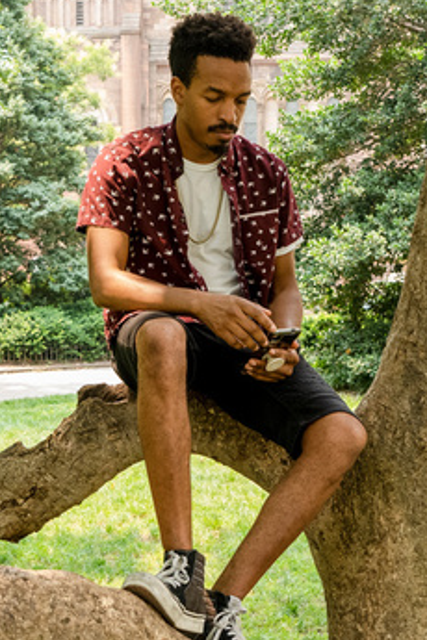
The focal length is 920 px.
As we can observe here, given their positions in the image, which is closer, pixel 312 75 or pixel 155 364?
pixel 155 364

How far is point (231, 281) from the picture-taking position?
3.04 m

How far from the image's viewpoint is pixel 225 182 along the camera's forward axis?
2995mm

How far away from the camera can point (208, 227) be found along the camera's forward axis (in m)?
3.01

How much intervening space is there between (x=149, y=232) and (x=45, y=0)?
37.7m

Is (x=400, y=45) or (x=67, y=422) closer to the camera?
(x=67, y=422)

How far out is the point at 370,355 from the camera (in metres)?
12.4

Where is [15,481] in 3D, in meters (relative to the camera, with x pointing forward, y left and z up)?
(3.45, 0.74, -0.60)

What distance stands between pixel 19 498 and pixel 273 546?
135 cm

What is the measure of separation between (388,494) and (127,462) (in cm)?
100

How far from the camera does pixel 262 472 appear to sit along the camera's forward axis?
2.93 m

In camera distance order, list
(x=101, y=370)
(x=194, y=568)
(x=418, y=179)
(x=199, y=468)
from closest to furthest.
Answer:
1. (x=194, y=568)
2. (x=199, y=468)
3. (x=418, y=179)
4. (x=101, y=370)

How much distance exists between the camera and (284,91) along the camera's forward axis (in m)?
14.1

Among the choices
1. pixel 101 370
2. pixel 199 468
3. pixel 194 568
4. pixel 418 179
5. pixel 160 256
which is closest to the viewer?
pixel 194 568

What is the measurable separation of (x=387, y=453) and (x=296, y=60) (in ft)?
40.1

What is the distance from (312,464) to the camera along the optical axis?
2.47m

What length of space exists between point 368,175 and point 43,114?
11917mm

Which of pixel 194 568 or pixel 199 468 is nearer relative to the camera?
pixel 194 568

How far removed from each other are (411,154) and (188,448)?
11.6 metres

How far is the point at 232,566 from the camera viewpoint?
2.43 meters

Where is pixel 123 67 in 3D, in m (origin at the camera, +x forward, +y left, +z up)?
(35.92, 3.56, 9.98)

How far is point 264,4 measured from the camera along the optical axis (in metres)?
13.3

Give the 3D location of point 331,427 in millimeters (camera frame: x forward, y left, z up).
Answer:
(2492, -317, -289)
